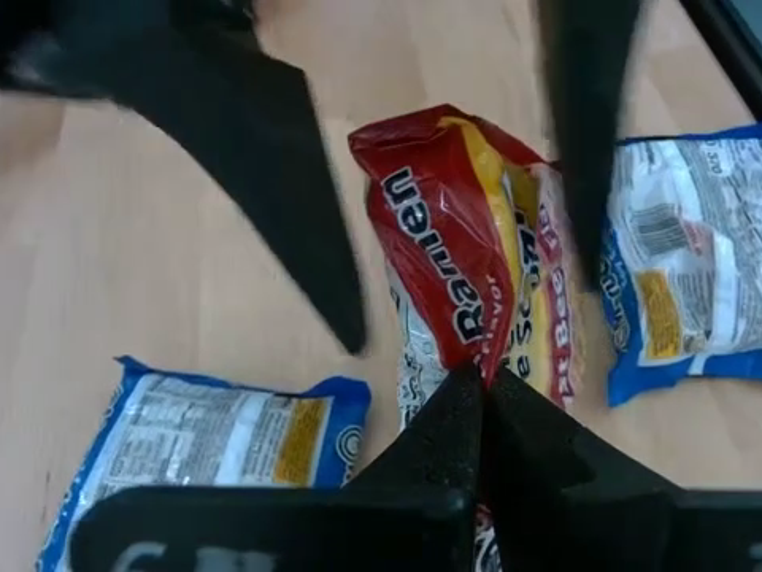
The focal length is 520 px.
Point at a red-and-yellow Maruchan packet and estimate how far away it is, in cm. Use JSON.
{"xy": [462, 196], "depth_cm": 10.6}
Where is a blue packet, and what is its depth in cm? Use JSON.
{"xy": [734, 299], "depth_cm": 22.0}
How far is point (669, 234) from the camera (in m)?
0.236
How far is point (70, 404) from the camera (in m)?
0.248
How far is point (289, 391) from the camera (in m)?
0.246
